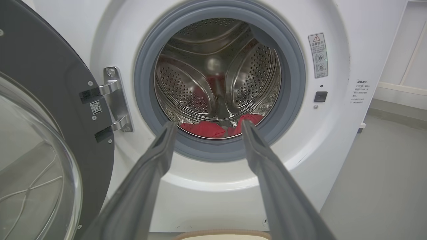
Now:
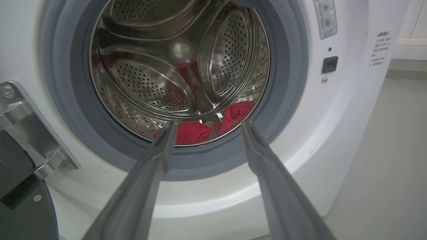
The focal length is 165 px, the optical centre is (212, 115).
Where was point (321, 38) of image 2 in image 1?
[315, 77]
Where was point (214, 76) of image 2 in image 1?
[236, 90]
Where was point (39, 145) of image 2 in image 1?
[115, 110]
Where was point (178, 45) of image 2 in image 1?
[212, 60]
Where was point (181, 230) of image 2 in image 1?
[186, 202]
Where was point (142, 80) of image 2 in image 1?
[178, 82]
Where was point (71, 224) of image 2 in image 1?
[112, 173]
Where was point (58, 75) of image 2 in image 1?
[144, 69]
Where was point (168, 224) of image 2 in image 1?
[178, 193]
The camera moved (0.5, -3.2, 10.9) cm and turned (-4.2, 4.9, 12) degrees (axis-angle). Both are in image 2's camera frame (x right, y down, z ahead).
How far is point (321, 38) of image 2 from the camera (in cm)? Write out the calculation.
Match in image 1: (315, 77)
Lens distortion: small
With the camera's turn undone = (315, 77) rotated by (4.2, -4.9, -12) degrees = (288, 47)
Disparity in x = 288 - 321 = -33 px
Pixels from centre = 288 - 212 = 76 px
Depth = (focal length * move right - pixels from centre * move ahead) / disparity = (165 * 0.5 - 76 * 10.9) / (-33) = (82.5 - 828.4) / (-33) = -745.9 / (-33) = 22.6 cm
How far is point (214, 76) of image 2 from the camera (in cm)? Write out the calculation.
Match in image 1: (236, 90)
Lens distortion: small
With the camera's turn undone = (236, 90) rotated by (4.2, -4.9, -12) degrees = (215, 75)
Disparity in x = 215 - 214 = 1 px, too small to triangulate
Depth: about 65.3 cm
